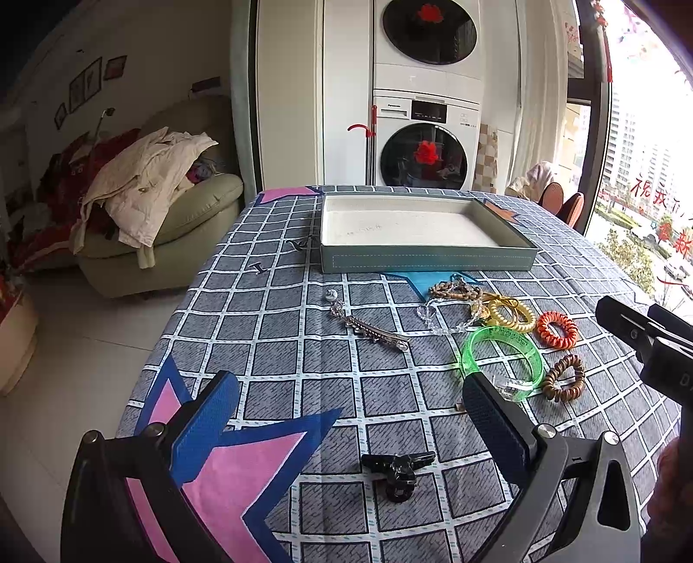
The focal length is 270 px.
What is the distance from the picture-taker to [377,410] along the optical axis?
0.17 m

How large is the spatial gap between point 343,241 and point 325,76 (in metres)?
1.30

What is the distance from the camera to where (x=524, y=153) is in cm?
108.4

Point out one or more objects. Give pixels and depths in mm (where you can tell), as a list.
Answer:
- silver clip [370, 328]: 229 mm
- green bangle [503, 362]
- grey-green tray [429, 259]: 301 mm
- brown coil tie [564, 378]
- orange coil tie [558, 330]
- yellow coil tie [511, 315]

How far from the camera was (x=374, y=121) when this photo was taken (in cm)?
106.7

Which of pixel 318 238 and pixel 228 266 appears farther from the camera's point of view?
pixel 318 238

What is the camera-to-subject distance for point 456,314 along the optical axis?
251 millimetres

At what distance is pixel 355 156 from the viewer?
4.432 ft

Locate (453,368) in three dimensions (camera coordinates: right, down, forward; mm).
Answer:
(84, 58, 200)

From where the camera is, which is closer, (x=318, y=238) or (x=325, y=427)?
(x=325, y=427)

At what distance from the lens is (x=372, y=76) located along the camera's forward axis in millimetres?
1043

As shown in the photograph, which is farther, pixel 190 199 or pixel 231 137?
pixel 231 137

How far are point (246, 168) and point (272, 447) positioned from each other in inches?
50.13

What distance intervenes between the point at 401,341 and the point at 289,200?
0.44m

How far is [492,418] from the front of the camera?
77 millimetres

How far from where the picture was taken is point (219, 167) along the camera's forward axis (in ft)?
3.79

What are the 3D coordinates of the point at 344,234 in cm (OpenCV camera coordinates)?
(-0.8, -9.1, 38.6)

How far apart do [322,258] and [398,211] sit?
0.24 metres
